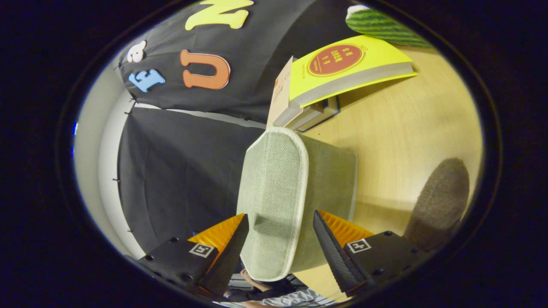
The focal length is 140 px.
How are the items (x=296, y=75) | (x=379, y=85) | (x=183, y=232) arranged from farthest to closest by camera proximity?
(x=183, y=232)
(x=296, y=75)
(x=379, y=85)

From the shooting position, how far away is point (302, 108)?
11.56 inches

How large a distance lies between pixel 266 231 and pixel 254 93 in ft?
2.492

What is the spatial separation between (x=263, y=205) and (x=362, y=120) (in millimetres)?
253

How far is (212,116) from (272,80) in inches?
24.59

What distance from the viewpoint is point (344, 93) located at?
11.19 inches

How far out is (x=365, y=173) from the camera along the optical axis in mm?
209

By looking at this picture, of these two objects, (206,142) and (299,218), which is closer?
(299,218)

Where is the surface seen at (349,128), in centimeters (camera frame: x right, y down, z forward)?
(15.7, -6.9, 26.6)

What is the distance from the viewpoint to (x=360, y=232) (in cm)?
8.0

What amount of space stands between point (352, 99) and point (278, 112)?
0.196m

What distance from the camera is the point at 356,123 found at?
0.249 metres

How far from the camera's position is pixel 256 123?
105.0cm

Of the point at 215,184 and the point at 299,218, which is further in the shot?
the point at 215,184

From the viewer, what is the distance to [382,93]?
17.8cm

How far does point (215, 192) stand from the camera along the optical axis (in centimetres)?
91.5

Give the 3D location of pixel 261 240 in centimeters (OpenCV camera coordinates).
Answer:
(-1.9, 11.2, 12.9)

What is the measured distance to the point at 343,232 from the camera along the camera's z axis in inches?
3.36

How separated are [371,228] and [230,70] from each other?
81.5 cm

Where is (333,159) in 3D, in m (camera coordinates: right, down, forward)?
(0.080, 0.006, 0.188)

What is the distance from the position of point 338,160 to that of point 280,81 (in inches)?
15.26

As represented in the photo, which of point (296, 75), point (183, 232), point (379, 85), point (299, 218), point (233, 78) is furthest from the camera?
point (183, 232)

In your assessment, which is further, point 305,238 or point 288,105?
point 288,105
